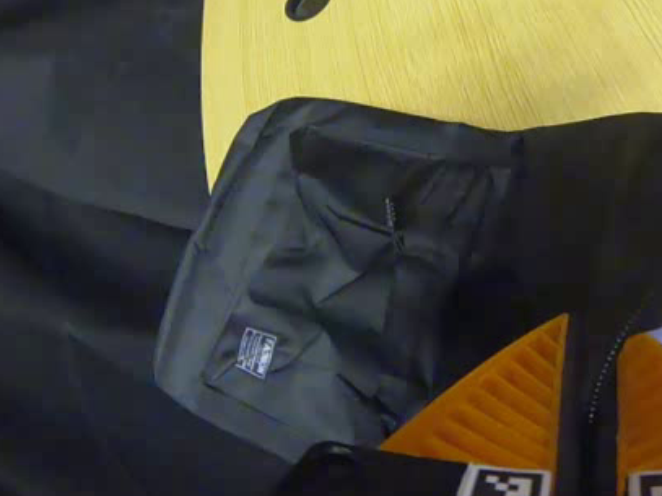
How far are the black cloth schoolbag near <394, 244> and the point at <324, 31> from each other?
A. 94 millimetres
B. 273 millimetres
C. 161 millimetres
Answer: B. 273 millimetres
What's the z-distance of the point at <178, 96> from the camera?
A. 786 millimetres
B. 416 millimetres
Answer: A. 786 millimetres
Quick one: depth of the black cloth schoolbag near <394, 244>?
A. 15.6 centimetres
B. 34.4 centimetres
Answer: B. 34.4 centimetres
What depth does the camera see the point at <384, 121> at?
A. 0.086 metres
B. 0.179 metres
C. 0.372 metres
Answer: C. 0.372 metres
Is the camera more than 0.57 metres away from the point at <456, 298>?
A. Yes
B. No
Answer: B. No
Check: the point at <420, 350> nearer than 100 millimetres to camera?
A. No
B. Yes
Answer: A. No
